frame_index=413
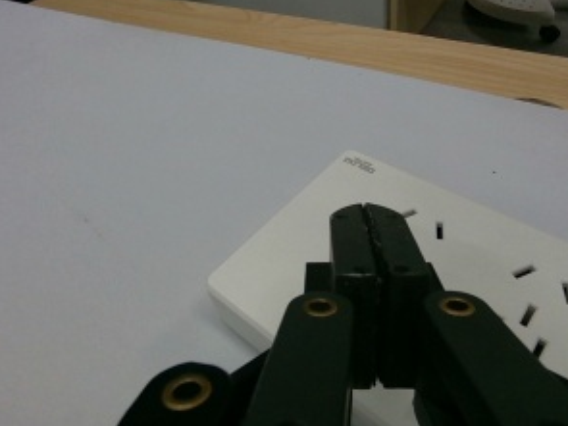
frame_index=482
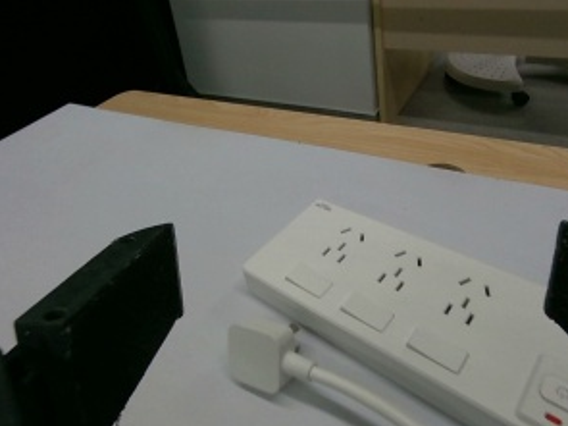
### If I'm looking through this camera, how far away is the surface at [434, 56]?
1.986 m

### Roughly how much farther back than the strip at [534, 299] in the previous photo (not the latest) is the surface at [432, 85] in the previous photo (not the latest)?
0.125 m

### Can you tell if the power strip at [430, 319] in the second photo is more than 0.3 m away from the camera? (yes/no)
No

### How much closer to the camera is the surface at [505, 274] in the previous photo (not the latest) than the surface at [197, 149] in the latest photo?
0.347 m

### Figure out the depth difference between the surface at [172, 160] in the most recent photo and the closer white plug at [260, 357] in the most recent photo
0.236 m

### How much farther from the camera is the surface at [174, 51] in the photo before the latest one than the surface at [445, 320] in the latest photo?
0.102 m

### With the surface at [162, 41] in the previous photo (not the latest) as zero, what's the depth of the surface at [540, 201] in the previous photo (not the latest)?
-0.164 m

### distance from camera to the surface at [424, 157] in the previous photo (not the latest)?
0.207 m

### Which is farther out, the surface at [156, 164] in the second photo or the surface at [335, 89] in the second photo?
The surface at [335, 89] in the second photo

